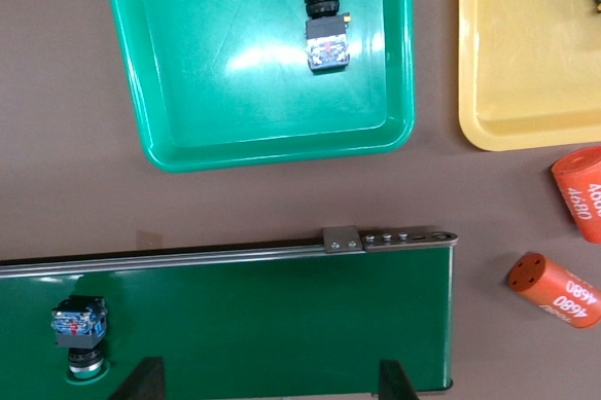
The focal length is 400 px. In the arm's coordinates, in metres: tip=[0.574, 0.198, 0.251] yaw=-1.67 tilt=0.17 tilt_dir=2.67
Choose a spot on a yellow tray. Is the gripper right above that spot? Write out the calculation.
Yellow tray: at (525, 103)
Going straight down, the gripper lands at: (303, 217)
Gap right in the picture ≈ 0.206 m
Gap up in the picture ≈ 0.109 m
Picture right, in the arm's axes = (cos(yaw), sin(yaw)) = (cos(-1.67), sin(-1.67)) = (-0.099, -0.995)
Picture up, in the arm's axes = (-sin(yaw), cos(yaw)) = (0.995, -0.099)
Move = gap right × picture right + gap up × picture up = 0.206 × (-0.099, -0.995) + 0.109 × (0.995, -0.099) = (0.088, -0.216) m
Target = tip + move = (0.574, 0.198) + (0.088, -0.216) = (0.662, -0.018) m
Distance to move = √(0.088² + (-0.216)²) = 0.233 m
Lined up (within 0.02 m)? 0.233 ≥ 0.02, so no
